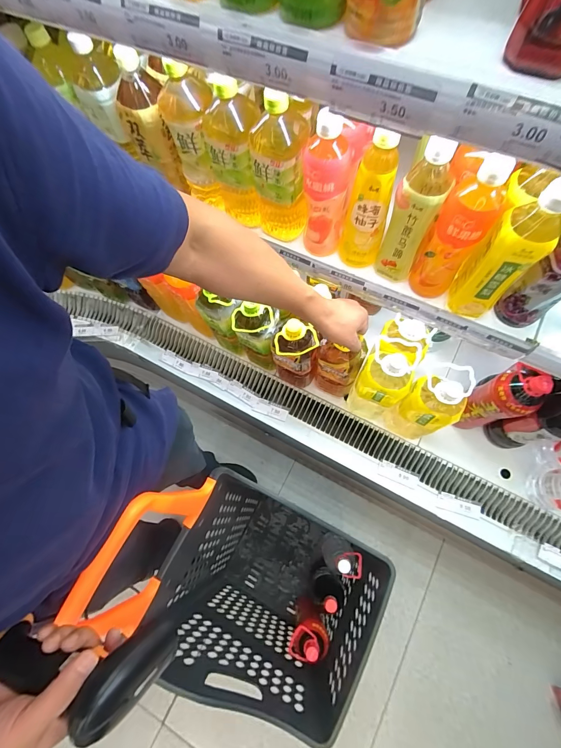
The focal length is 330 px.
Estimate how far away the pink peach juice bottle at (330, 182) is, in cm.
50.1
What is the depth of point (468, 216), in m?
0.427
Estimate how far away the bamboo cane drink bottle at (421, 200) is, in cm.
46.9
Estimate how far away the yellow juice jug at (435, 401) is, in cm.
75.0
